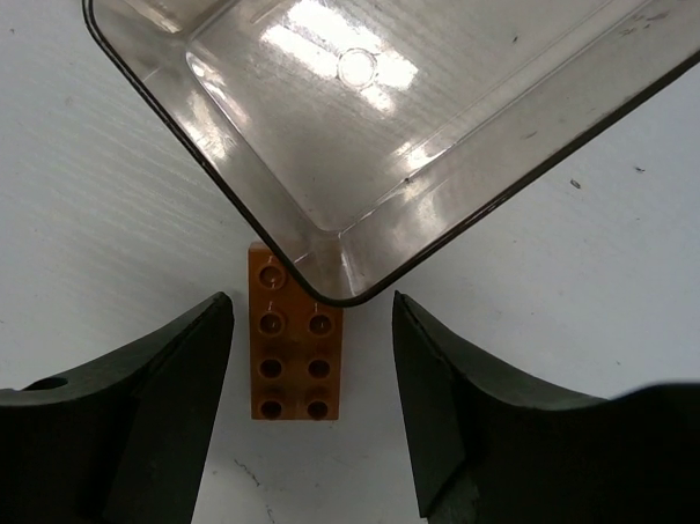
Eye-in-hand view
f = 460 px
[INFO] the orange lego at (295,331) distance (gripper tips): 1 cm
